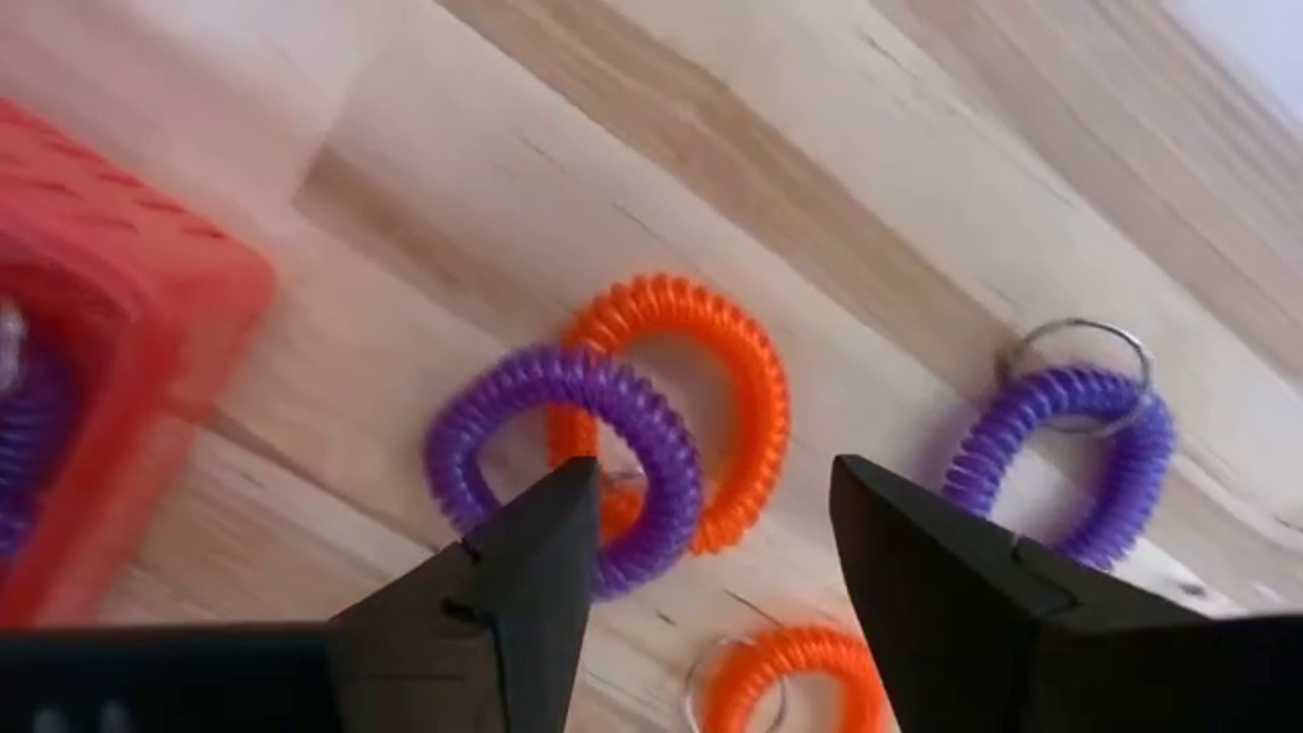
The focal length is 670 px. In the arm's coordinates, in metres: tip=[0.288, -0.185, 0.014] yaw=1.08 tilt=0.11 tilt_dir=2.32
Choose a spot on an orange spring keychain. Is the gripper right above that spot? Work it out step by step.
Orange spring keychain: pixel (662, 304)
Spot straight below the gripper: (709, 430)
Gap right in the image: about -0.010 m
Gap up in the image: about 0.027 m
Image right, in the arm's axes = (cos(yaw), sin(yaw)) = (cos(1.08), sin(1.08)) = (0.471, 0.882)
Image up, in the arm's axes = (-sin(yaw), cos(yaw)) = (-0.882, 0.471)
Move = gap right * image right + gap up * image up = -0.010 * (0.471, 0.882) + 0.027 * (-0.882, 0.471) = (-0.029, 0.004) m
New position = tip + move = (0.288, -0.185) + (-0.029, 0.004) = (0.259, -0.181) m
Length of the move = sqrt((-0.029)^2 + 0.004^2) = 0.029 m
Lined up (within 0.02 m)? 0.029 >= 0.02, so no
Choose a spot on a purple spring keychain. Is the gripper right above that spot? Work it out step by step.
Purple spring keychain: pixel (544, 375)
Spot straight below the gripper: (709, 430)
Gap right in the image: about -0.031 m
Gap up in the image: about 0.014 m
Image right, in the arm's axes = (cos(yaw), sin(yaw)) = (cos(1.08), sin(1.08)) = (0.471, 0.882)
Image up, in the arm's axes = (-sin(yaw), cos(yaw)) = (-0.882, 0.471)
Move = gap right * image right + gap up * image up = -0.031 * (0.471, 0.882) + 0.014 * (-0.882, 0.471) = (-0.027, -0.021) m
New position = tip + move = (0.288, -0.185) + (-0.027, -0.021) = (0.261, -0.206) m
Length of the move = sqrt((-0.027)^2 + (-0.021)^2) = 0.034 m
Lined up (within 0.02 m)? 0.034 >= 0.02, so no
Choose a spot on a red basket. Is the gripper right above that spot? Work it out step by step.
Red basket: pixel (129, 277)
Spot straight below the gripper: (709, 430)
Gap right in the image: about -0.065 m
Gap up in the image: about 0.037 m
Image right, in the arm's axes = (cos(yaw), sin(yaw)) = (cos(1.08), sin(1.08)) = (0.471, 0.882)
Image up, in the arm's axes = (-sin(yaw), cos(yaw)) = (-0.882, 0.471)
Move = gap right * image right + gap up * image up = -0.065 * (0.471, 0.882) + 0.037 * (-0.882, 0.471) = (-0.063, -0.040) m
New position = tip + move = (0.288, -0.185) + (-0.063, -0.040) = (0.225, -0.225) m
Length of the move = sqrt((-0.063)^2 + (-0.040)^2) = 0.075 m
Lined up (within 0.02 m)? 0.075 >= 0.02, so no
